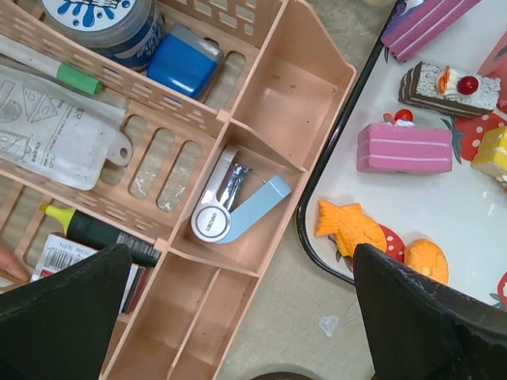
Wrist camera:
Would packing the pink cake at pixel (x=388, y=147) away shrink the tally of items right of the gripper in the camera's view?
Answer: yes
A puck slides from the pink cake horizontally toward the left border of the image. Will it go over the image's central vertical line?
Answer: yes
For a loop over y counting down from height-1 in top-left-origin pixel coordinates, which is reached first, the orange fish sweet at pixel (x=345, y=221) or the pink cake?
Answer: the orange fish sweet
